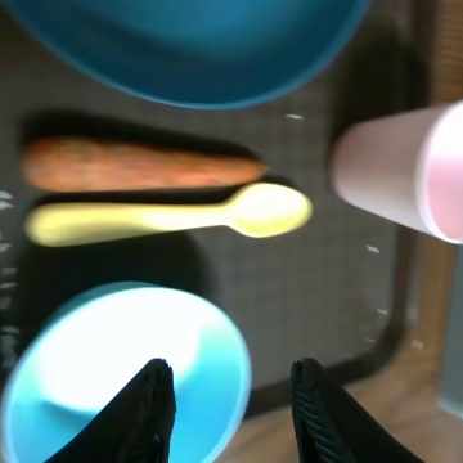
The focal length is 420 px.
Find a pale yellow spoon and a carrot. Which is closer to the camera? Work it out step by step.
Pale yellow spoon: at (266, 211), depth ≈ 25.9 cm
Carrot: at (72, 165), depth ≈ 19.1 cm
Compare the depths: 19.1 < 25.9
Closer: carrot
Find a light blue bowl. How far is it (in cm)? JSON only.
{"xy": [49, 409], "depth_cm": 22.8}
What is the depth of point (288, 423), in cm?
31.6
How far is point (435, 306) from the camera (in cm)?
36.6
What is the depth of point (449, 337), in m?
0.368
